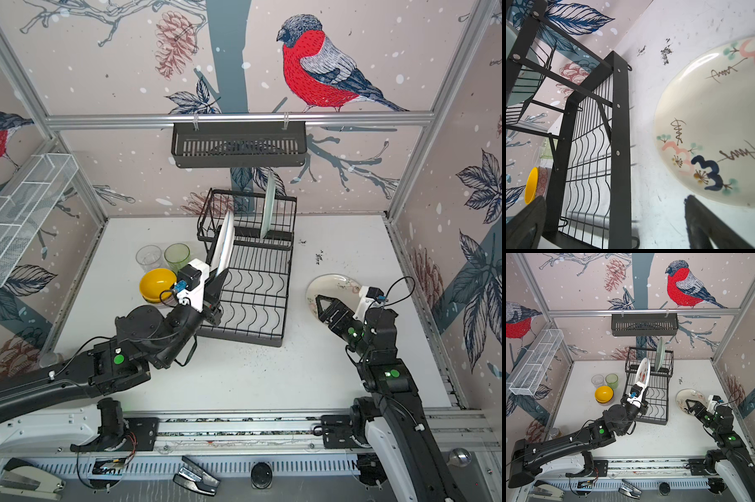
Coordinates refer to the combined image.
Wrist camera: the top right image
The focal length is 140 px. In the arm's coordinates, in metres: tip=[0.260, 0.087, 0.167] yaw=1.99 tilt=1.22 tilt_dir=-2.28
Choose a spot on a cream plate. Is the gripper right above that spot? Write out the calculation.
Cream plate: pixel (740, 120)
Where the gripper would land: (700, 206)
Gap right in the picture ≈ 0.071 m
Gap up in the picture ≈ 0.083 m
Picture right, in the arm's axes = (cos(yaw), sin(yaw)) = (cos(1.99), sin(1.99)) = (-0.407, 0.913)
Picture up, in the arm's axes = (-sin(yaw), cos(yaw)) = (-0.913, -0.407)
Move = gap right × picture right + gap up × picture up = 0.071 × (-0.407, 0.913) + 0.083 × (-0.913, -0.407) = (-0.105, 0.031) m
Goal = tip + move = (0.260, 0.087) + (-0.105, 0.031) = (0.155, 0.118) m
Length of the move = √((-0.105)² + 0.031²) = 0.109 m
Lined up (within 0.02 m)? 0.109 ≥ 0.02, so no
